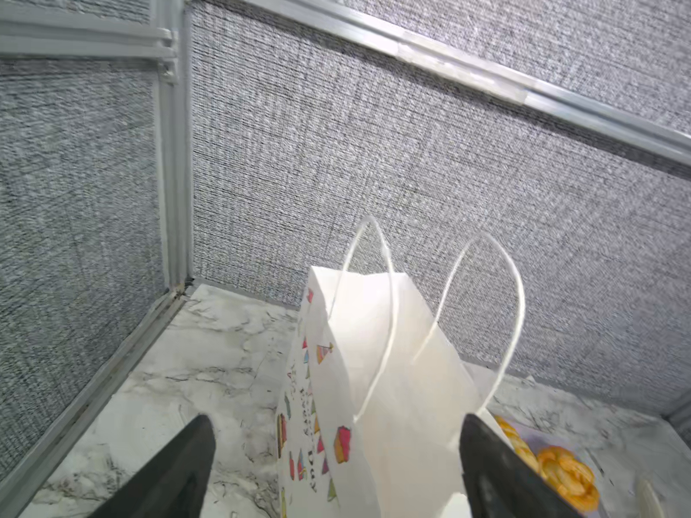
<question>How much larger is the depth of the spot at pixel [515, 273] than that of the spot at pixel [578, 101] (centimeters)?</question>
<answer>Approximately 15.5 cm.</answer>
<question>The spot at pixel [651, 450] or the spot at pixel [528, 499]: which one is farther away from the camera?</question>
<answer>The spot at pixel [651, 450].</answer>
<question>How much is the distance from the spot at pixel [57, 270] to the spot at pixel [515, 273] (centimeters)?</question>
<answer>Approximately 70.7 cm.</answer>
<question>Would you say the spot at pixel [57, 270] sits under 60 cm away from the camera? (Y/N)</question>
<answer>Y.</answer>
